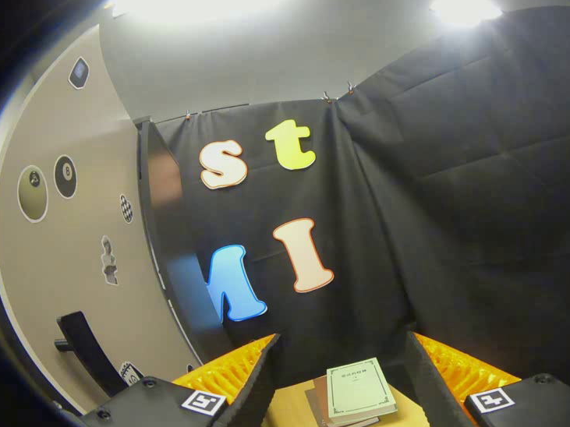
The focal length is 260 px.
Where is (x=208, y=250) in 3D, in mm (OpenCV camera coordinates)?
(-292, 149, 896)

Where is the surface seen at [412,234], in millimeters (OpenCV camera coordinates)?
(445, 79, 788)

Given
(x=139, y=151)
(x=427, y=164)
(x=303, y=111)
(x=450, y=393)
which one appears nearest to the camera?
(x=450, y=393)

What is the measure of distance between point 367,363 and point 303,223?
2.096ft

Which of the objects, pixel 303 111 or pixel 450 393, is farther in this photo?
pixel 303 111

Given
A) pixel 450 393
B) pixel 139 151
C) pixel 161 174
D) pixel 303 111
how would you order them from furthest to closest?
1. pixel 303 111
2. pixel 161 174
3. pixel 139 151
4. pixel 450 393

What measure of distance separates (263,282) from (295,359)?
0.38 metres

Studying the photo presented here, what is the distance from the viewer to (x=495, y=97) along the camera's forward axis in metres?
0.48

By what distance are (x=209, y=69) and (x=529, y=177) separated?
62.73 inches

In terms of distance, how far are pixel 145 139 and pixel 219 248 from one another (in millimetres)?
577

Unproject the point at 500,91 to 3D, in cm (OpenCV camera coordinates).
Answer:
(61.2, -46.1, 45.4)

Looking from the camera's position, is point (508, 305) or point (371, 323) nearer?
point (508, 305)

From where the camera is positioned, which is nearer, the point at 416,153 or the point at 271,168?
the point at 416,153

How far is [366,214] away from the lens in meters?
0.96

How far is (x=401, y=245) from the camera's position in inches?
32.07

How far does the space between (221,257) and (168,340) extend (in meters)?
0.58

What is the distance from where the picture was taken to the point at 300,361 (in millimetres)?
830

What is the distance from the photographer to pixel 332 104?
1.21 m

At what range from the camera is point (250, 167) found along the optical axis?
103.8cm

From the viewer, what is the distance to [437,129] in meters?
0.70

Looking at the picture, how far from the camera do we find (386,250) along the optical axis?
90.1cm

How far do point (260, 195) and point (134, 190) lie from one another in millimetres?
660

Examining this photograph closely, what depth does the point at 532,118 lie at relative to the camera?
0.38 meters
